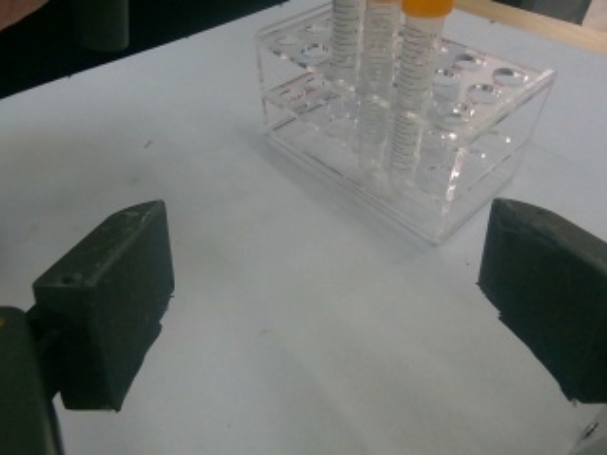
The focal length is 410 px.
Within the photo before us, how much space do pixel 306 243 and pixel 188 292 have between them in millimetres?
70

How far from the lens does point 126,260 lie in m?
0.077

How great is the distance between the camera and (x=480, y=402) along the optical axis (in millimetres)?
173

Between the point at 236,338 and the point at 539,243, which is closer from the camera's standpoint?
the point at 539,243

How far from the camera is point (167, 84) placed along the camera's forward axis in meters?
0.365

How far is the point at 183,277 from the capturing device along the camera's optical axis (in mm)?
223

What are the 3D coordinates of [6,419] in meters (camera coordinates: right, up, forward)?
(-0.035, -0.023, 0.048)

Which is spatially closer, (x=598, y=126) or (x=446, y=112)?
(x=446, y=112)

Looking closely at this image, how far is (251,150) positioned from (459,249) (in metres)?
0.156

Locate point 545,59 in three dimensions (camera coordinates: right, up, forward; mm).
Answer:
(215, 150, 368)

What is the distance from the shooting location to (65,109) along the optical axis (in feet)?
1.126

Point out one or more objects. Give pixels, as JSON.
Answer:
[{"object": "clear rack", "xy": [465, 179]}]

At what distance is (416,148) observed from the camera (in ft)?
0.710

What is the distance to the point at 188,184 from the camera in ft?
0.897

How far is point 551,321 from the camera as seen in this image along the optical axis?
0.265 feet

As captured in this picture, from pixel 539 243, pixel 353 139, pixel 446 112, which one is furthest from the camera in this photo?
pixel 353 139

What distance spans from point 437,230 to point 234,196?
0.412ft

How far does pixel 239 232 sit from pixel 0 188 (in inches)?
6.95
